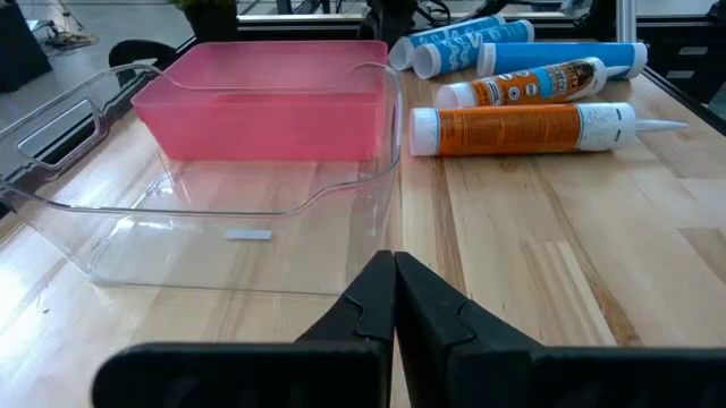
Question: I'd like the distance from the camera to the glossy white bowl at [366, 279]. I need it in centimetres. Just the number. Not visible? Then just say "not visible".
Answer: not visible

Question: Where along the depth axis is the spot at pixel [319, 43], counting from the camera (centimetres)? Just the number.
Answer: 49.1

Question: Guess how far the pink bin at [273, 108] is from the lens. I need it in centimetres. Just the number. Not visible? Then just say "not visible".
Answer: 35.5

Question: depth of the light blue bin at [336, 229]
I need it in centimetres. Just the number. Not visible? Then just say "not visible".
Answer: not visible

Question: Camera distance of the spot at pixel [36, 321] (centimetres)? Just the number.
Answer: 25.2

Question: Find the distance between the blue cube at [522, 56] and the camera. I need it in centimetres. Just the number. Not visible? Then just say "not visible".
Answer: not visible

